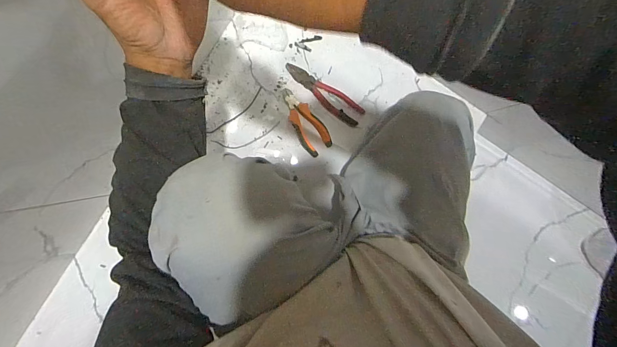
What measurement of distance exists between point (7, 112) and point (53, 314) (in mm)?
539

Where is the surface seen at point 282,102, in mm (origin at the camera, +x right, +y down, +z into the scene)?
(-56, -155, 666)

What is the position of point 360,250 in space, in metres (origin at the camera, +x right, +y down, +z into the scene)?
(0.072, 0.107, 0.427)

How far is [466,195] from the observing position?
0.550m

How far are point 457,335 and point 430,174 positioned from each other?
0.353m

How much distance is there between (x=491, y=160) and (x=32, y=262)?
1023mm

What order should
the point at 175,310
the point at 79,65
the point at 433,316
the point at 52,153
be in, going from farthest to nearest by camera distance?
the point at 52,153 → the point at 79,65 → the point at 175,310 → the point at 433,316

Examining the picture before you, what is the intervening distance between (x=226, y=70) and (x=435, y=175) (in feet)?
1.556

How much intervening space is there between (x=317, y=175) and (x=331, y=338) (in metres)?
0.453

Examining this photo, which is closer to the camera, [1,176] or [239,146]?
[1,176]

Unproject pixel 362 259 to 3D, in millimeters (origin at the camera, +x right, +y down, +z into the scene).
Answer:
(69, 110, 393)

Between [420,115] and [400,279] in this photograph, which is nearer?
[400,279]

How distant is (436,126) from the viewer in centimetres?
56.0

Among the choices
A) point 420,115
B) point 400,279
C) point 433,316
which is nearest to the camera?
point 433,316

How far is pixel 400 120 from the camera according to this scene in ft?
1.958

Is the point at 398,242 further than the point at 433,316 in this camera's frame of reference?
Yes

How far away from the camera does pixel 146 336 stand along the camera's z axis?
27.1cm

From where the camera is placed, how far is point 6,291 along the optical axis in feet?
1.658

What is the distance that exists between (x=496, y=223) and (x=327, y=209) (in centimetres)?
54.6

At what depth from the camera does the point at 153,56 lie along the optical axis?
0.296 meters

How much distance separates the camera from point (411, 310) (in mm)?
270

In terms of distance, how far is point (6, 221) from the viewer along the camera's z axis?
0.409m

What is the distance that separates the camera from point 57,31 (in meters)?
0.315
